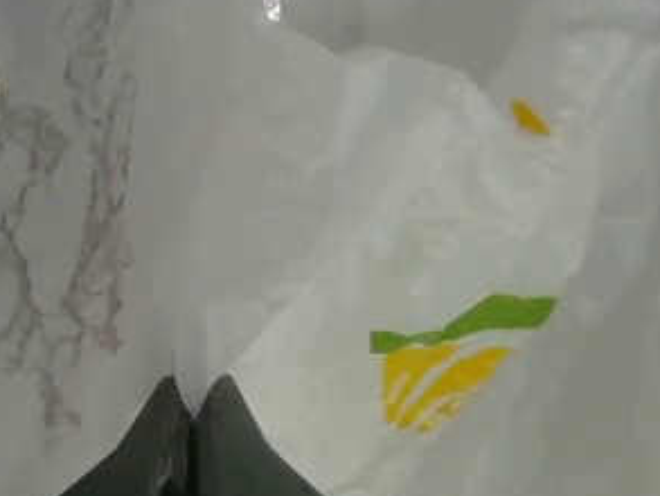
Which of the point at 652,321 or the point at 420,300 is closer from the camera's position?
the point at 420,300

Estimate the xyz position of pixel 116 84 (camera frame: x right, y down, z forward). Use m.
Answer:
(-0.042, -0.032, 0.168)

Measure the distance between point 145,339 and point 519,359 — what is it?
8.4cm

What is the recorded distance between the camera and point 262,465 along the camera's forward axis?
0.103m

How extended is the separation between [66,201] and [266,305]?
44 mm

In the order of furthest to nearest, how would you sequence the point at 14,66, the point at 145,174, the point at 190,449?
the point at 145,174, the point at 14,66, the point at 190,449

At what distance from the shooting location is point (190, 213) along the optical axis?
177mm

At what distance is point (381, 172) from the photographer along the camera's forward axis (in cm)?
17.4

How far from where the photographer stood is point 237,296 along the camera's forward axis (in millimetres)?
164

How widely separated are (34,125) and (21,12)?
2.0 centimetres

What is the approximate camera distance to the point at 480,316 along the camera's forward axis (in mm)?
191

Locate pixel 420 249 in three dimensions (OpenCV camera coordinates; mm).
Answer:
(17, 0, 180)

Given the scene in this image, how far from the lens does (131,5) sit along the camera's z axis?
6.53 inches

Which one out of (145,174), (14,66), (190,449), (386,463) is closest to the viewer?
(190,449)

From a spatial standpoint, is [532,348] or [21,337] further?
[532,348]

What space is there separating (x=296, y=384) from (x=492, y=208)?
0.055 meters

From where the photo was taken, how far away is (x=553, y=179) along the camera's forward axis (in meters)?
0.199

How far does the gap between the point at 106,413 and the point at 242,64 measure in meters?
0.079

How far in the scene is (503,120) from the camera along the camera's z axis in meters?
0.189

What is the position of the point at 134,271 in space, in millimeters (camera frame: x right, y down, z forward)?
(-41, 5, 181)

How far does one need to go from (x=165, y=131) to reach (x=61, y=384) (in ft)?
0.186

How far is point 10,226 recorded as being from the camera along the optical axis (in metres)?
0.162

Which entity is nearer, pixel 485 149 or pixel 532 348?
pixel 485 149
